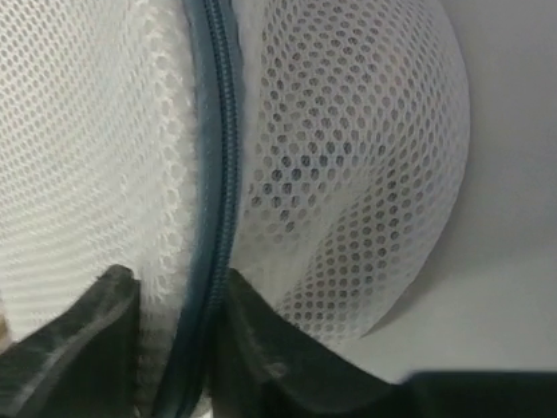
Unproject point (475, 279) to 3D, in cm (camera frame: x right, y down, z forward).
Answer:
(5.7, 2.1, 18.3)

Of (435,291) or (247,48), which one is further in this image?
(435,291)

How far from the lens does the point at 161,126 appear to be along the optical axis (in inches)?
4.15

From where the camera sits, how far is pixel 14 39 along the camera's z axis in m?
0.16

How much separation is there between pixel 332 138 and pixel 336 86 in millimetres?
13

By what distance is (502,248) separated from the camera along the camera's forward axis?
0.580 feet

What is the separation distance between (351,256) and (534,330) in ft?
0.17

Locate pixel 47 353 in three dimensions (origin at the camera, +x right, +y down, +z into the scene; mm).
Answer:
(-34, 21, 82)

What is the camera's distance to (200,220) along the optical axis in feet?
0.35

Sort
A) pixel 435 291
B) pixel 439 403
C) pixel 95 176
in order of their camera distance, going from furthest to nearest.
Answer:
pixel 435 291
pixel 95 176
pixel 439 403

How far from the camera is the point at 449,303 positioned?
189mm

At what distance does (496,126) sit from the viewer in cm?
18.5

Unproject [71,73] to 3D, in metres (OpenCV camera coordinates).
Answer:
(-0.052, -0.034, 0.140)

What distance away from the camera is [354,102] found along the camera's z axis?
146mm

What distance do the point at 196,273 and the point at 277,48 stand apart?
0.06m

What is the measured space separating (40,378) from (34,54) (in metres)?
0.11

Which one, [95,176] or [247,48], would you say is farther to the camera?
[95,176]

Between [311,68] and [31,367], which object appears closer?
[31,367]

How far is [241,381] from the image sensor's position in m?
0.08

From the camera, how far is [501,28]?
0.620ft

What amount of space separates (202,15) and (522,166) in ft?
0.36

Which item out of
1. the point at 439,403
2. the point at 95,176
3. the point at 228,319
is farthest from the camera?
the point at 95,176
